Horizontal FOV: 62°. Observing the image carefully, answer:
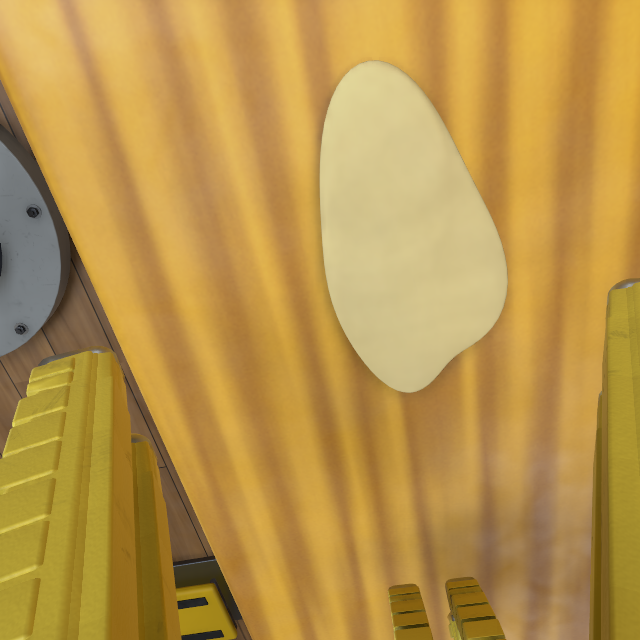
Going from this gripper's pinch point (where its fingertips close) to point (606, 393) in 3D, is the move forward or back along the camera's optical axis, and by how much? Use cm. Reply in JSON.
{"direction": "back", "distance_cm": 5.2}

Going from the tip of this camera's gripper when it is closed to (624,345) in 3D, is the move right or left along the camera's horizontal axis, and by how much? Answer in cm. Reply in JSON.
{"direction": "right", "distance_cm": 4.9}

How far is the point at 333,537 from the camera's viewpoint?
1.044 feet

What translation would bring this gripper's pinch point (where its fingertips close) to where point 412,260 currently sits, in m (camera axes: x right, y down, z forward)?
(0.029, -0.043, 0.084)

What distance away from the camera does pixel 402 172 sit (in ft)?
0.698

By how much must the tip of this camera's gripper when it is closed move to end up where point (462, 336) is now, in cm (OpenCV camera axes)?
(5.6, -0.9, 10.4)

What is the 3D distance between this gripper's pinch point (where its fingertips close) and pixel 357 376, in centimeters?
12.0

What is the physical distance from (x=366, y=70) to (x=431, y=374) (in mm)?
137

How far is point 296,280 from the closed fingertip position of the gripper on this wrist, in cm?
10.3

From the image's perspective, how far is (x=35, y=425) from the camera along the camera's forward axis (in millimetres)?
110

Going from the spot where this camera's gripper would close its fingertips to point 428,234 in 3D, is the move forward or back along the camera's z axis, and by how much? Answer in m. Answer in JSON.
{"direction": "forward", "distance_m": 0.079}

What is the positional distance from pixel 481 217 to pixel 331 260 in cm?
6.6

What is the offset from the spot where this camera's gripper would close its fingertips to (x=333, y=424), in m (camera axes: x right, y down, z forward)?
(-0.003, 0.037, 0.133)

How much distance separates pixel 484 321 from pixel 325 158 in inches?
4.11

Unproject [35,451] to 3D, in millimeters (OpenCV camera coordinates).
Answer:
(-54, 25, 102)

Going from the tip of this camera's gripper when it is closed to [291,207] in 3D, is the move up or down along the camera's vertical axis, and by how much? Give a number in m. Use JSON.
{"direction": "up", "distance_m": 0.064}

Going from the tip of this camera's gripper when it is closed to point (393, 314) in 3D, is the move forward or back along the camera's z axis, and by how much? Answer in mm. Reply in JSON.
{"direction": "forward", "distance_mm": 95}

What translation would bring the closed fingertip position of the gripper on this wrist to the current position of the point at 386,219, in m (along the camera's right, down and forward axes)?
(0.017, -0.058, 0.075)

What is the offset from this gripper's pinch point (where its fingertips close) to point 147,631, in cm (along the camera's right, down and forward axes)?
(-4.3, 4.1, -4.6)

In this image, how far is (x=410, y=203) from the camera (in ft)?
0.716
